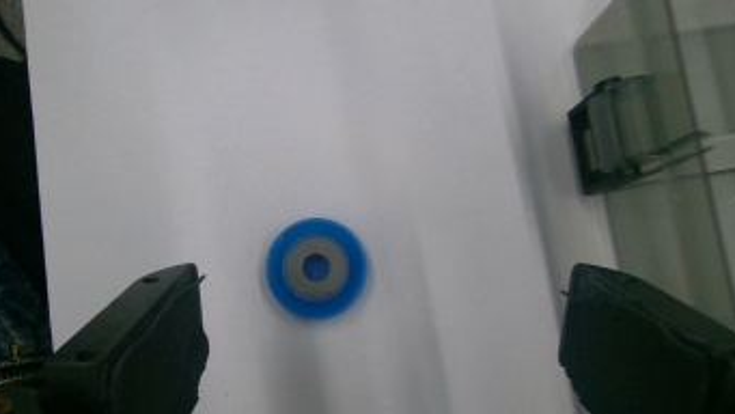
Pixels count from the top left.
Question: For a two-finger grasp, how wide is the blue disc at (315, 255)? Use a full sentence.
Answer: A gripper closing on the blue disc at (315, 255) needs an opening of about 0.028 m.

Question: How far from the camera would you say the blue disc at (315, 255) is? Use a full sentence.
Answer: The camera sees the blue disc at (315, 255) at a depth of 0.136 m.

